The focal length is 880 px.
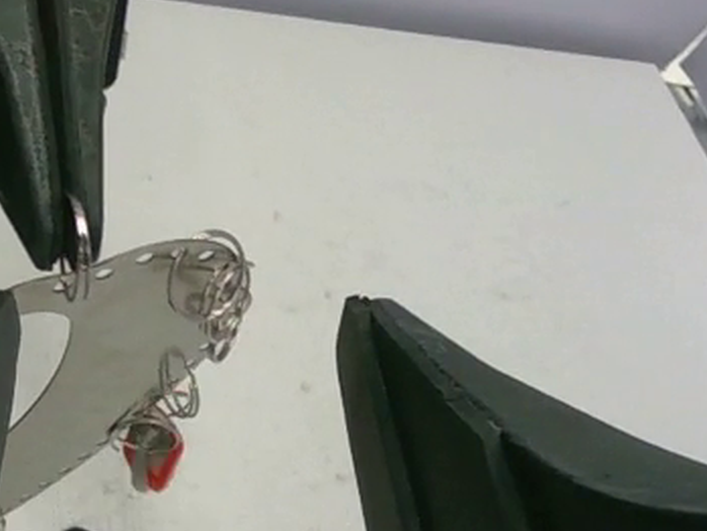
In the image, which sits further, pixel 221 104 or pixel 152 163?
pixel 221 104

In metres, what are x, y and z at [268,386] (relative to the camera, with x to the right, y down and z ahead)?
(-0.056, 0.077, 0.570)

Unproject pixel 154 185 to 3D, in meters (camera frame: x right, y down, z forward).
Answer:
(-0.144, -0.057, 0.621)

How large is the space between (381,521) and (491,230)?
61.7cm

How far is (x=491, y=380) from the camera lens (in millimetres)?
108

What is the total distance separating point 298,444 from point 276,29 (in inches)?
15.17

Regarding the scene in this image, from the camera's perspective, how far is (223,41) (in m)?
0.734

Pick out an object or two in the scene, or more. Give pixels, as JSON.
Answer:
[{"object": "red tag", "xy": [156, 469]}]

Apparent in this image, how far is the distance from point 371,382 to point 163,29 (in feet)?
2.099

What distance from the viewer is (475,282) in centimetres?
69.2

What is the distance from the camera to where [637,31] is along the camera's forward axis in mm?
937

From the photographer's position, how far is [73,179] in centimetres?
17.9

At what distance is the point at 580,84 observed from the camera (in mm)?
892

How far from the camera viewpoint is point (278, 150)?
0.687 metres

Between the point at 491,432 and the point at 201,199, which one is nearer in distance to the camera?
the point at 491,432

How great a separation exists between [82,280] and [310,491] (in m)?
0.376

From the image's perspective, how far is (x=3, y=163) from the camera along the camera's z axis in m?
0.186

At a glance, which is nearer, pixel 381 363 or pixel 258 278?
pixel 381 363
